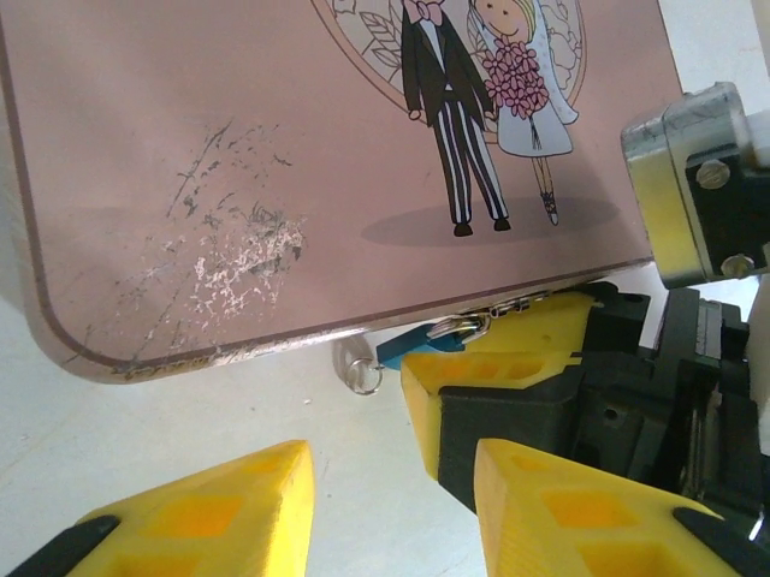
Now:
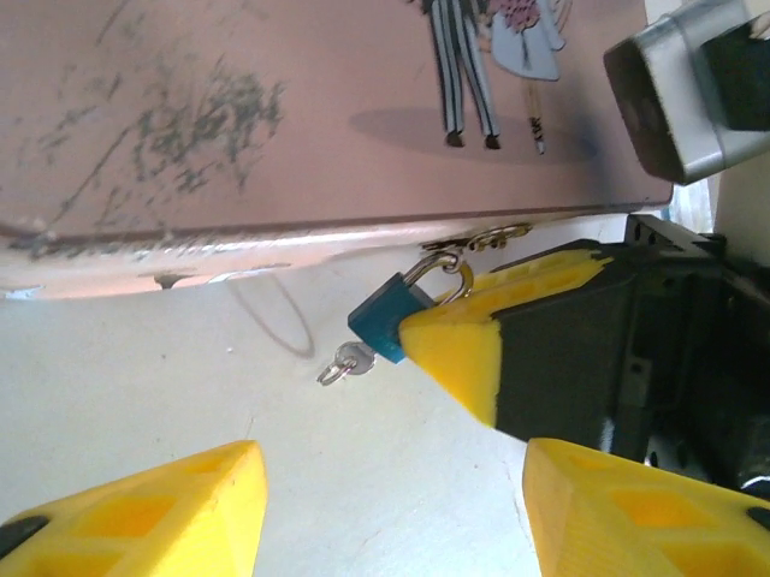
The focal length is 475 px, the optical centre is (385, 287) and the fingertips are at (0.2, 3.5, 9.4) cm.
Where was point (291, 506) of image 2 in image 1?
[364, 541]
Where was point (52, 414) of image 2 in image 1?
[168, 457]
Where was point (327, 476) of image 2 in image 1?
[397, 514]
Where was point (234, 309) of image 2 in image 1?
[309, 366]
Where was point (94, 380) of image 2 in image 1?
[198, 430]
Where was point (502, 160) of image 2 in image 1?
[512, 238]
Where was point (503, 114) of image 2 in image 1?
[512, 196]
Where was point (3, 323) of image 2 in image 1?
[130, 390]
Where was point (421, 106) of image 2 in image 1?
[429, 206]
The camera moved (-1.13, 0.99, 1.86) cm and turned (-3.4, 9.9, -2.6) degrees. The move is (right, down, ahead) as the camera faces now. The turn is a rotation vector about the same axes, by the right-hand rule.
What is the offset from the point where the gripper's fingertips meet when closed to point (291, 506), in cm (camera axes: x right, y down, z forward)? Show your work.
Match in image 1: (364, 541)
Lens distortion: small
Without the rotation = (364, 541) rotated by (3.4, -9.9, 2.6) degrees = (271, 508)
Disparity in x = 271 - 291 = -20 px
Pixels from centre = 271 - 385 = -114 px
Depth = (focal length * move right - pixels from centre * move ahead) / disparity = (475 * (-1.13) - (-114) * 1.86) / (-20) = (-536.75 - (-212.04)) / (-20) = -324.71 / (-20) = 16.2 cm
Right of the camera = (x - centre x) * depth / focal length = (291 - 385) * 16.2 / 475 = -3.2 cm
Down from the camera = (y - centre y) * depth / focal length = (506 - 287) * 16.2 / 475 = 7.5 cm
From the fingertips = (right, down, depth) - fingertips = (-3.2, 7.5, 16.2) - (0.2, 3.5, 9.4) = (-3.4, 4.0, 6.8) cm
Between the fingers? no
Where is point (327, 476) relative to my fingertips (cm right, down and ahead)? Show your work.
Match in image 1: (397, 514)
Lens distortion: small
Without the rotation = (397, 514) rotated by (3.4, -9.9, 2.6) degrees = (306, 481)
Disparity in x = 306 - 327 = -21 px
Pixels from centre = 306 - 385 = -79 px
Depth = (focal length * move right - pixels from centre * move ahead) / disparity = (475 * (-1.13) - (-79) * 1.86) / (-21) = (-536.75 - (-146.94)) / (-21) = -389.81 / (-21) = 18.6 cm
Right of the camera = (x - centre x) * depth / focal length = (327 - 385) * 18.6 / 475 = -2.3 cm
Down from the camera = (y - centre y) * depth / focal length = (476 - 287) * 18.6 / 475 = 7.4 cm
From the fingertips = (right, down, depth) - fingertips = (-2.3, 7.4, 18.6) - (0.2, 3.5, 9.4) = (-2.5, 3.9, 9.2) cm
Between the fingers? no
